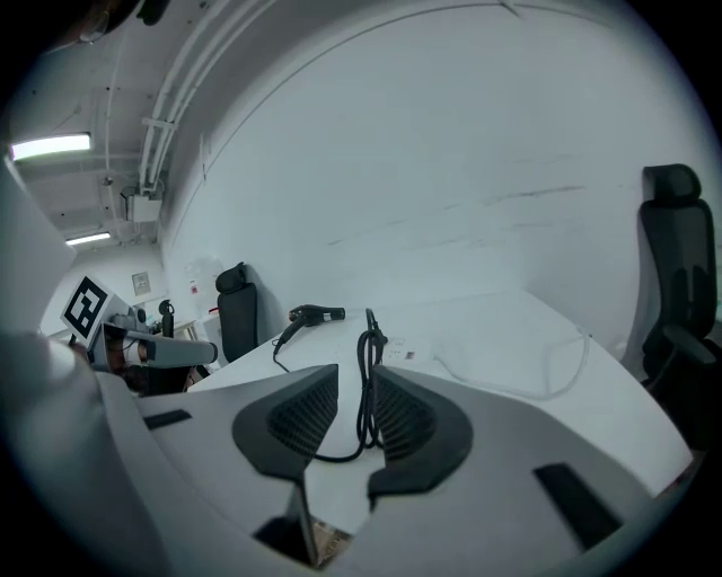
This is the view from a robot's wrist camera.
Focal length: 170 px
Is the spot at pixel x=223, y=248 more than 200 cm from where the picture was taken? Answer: No
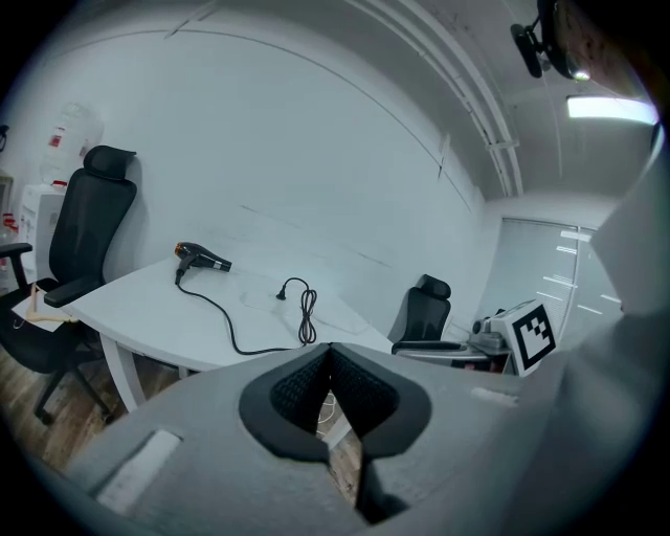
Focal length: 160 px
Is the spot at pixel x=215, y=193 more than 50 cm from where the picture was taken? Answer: Yes
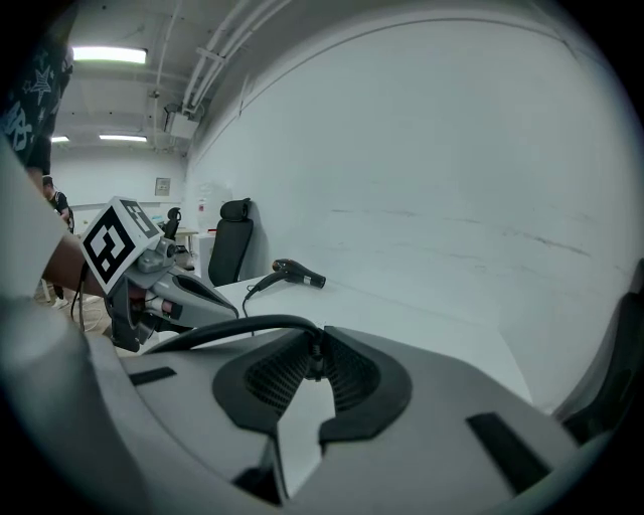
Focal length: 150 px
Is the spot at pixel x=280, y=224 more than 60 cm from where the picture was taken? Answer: Yes
